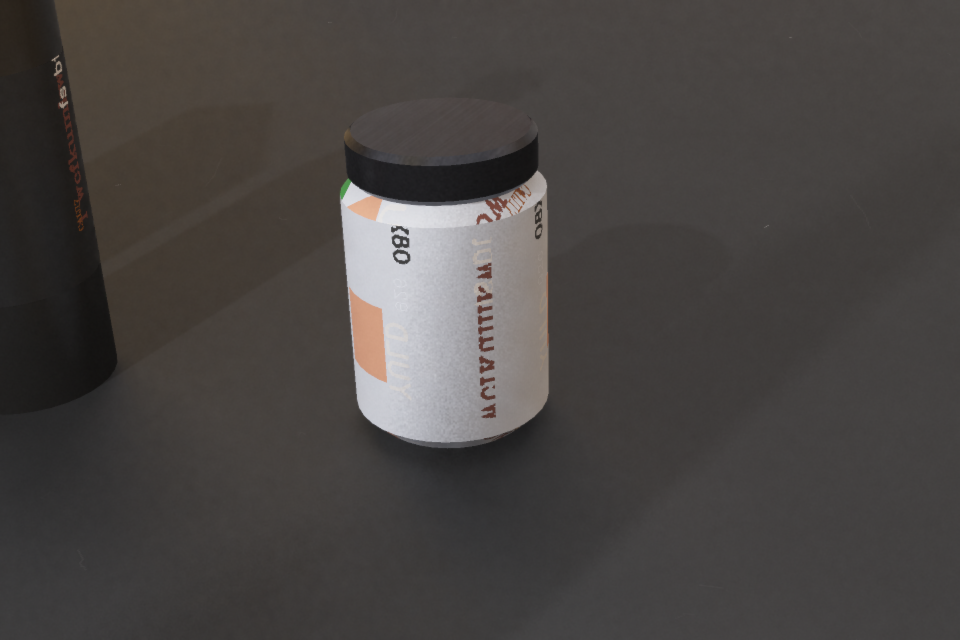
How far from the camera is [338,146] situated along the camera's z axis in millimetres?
681

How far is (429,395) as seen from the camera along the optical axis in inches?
16.06

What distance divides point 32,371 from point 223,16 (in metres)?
0.537

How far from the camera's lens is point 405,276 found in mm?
391

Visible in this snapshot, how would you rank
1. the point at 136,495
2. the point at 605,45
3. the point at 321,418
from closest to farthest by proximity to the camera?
the point at 136,495
the point at 321,418
the point at 605,45

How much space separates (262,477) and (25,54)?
14.9 cm

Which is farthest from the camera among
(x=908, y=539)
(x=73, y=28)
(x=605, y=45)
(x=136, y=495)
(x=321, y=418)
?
(x=73, y=28)

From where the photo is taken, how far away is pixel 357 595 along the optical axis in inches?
14.13

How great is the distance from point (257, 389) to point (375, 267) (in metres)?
0.089

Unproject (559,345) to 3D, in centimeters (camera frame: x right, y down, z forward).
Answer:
(2.9, 0.9, 48.2)

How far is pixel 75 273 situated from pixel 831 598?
0.262 metres

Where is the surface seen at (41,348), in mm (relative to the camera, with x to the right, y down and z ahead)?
(-146, 10, 443)

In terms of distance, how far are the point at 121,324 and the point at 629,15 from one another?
1.647 feet

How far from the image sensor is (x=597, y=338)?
48.6cm

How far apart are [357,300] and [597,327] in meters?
0.117

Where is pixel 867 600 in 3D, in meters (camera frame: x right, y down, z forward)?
(0.102, 0.074, 0.351)

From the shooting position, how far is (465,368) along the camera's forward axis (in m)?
0.403

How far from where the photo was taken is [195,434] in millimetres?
435

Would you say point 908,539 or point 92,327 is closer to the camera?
point 908,539

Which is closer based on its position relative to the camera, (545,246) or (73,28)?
(545,246)

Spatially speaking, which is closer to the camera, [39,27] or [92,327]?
[39,27]

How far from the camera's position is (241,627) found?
0.349m

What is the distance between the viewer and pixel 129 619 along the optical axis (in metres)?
0.353
